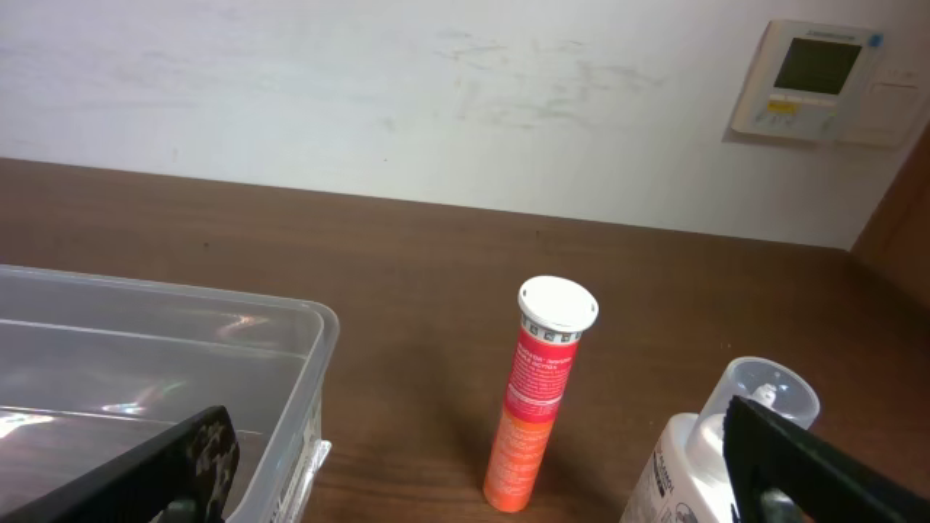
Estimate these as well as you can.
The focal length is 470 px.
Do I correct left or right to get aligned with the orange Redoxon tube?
right

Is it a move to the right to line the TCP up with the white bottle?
yes

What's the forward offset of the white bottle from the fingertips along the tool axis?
6.0 cm

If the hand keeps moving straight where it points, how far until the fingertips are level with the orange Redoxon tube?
10.7 cm

